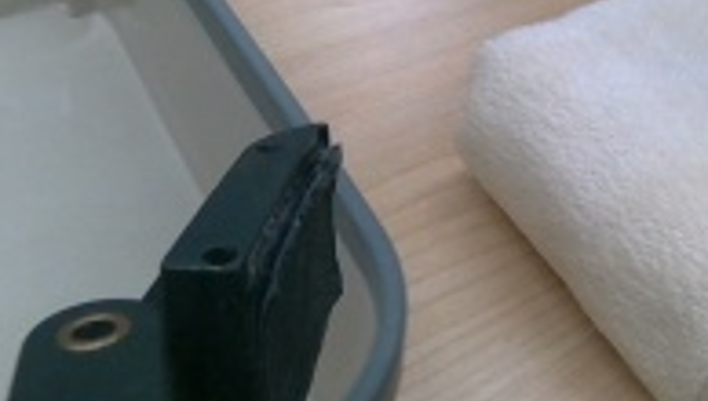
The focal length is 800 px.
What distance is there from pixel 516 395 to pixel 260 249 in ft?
0.551

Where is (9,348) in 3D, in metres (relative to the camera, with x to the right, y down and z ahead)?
(-0.095, 0.041, 0.237)

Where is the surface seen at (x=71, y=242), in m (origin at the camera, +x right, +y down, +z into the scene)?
(-0.087, 0.012, 0.260)

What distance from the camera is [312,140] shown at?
9.7 centimetres

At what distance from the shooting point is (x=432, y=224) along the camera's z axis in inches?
10.52

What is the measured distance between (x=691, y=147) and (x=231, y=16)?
130mm

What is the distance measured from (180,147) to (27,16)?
0.104 meters

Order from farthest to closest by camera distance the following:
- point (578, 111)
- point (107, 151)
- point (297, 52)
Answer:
point (297, 52) > point (107, 151) > point (578, 111)

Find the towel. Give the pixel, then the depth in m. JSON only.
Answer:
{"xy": [644, 136], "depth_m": 0.217}

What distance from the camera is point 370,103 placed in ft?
0.998

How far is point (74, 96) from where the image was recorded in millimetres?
302

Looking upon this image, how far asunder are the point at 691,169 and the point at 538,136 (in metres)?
0.044

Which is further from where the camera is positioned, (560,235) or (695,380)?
(560,235)

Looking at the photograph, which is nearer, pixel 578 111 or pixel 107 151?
pixel 578 111

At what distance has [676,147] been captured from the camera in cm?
21.4

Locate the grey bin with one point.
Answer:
[279,122]

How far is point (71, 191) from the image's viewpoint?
274 millimetres

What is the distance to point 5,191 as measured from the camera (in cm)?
27.4

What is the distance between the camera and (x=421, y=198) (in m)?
0.274
